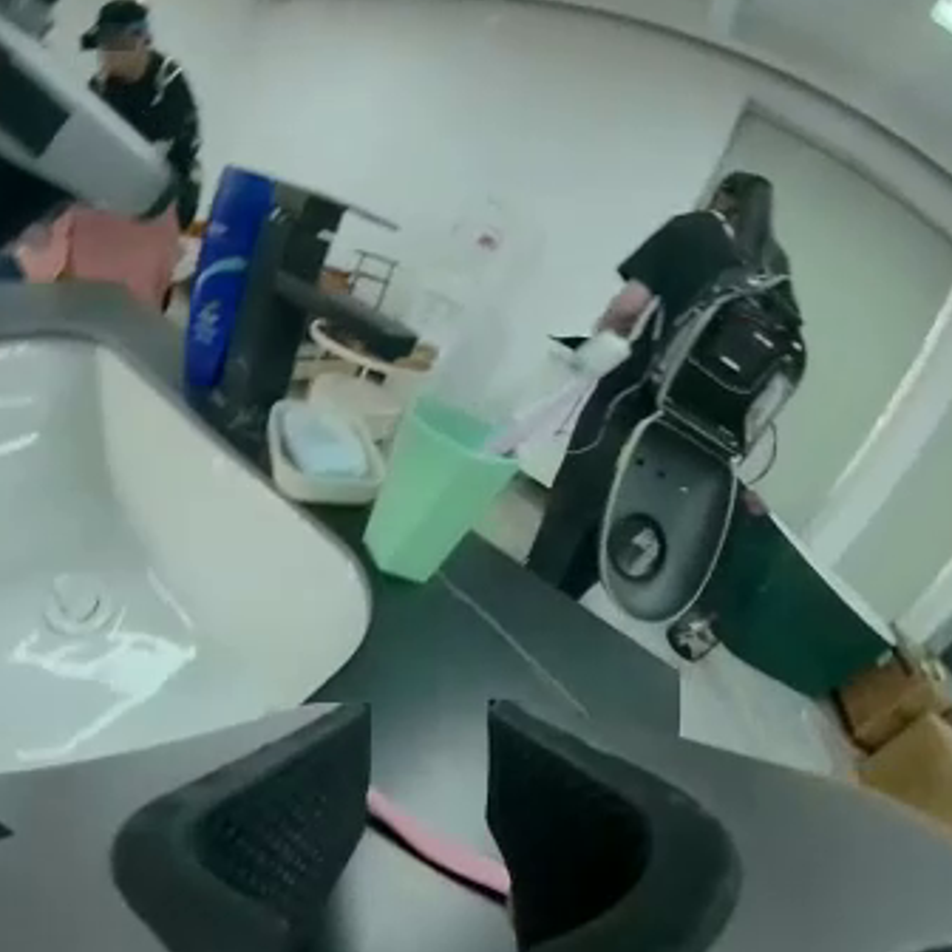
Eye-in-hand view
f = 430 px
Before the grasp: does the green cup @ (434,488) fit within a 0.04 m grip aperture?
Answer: no
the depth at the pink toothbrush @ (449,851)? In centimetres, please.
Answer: roughly 12.6 cm
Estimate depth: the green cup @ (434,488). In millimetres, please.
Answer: roughly 212 mm
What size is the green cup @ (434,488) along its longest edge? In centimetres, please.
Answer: roughly 10.8 cm
